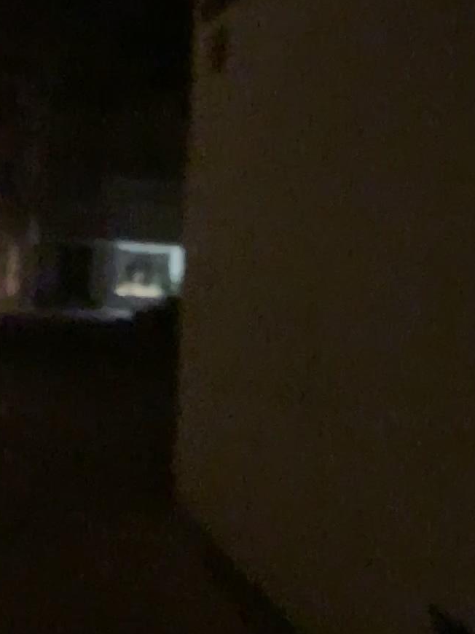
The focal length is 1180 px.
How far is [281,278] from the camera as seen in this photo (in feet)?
14.1

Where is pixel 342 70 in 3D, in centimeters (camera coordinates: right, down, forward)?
(33, -77, 381)

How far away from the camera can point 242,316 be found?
4.82 m

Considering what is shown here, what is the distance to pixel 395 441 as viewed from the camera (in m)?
3.22

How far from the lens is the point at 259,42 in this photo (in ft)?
15.5

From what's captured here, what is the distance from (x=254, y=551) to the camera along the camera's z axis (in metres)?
4.50

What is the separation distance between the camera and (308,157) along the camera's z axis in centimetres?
406

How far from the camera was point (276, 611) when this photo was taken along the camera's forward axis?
14.0 feet

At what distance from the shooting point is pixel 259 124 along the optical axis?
183 inches

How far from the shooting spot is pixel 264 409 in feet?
14.6
